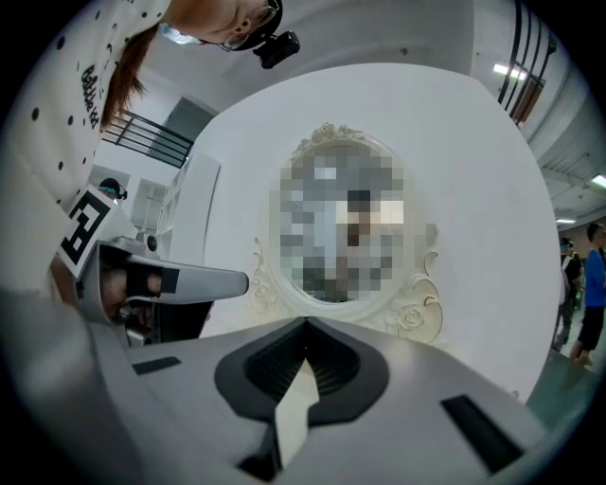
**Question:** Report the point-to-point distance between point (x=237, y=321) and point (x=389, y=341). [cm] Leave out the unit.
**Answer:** 74.2

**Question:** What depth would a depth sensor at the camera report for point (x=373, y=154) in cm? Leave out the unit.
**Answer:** 39.1

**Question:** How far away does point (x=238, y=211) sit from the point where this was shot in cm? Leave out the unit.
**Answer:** 73.3

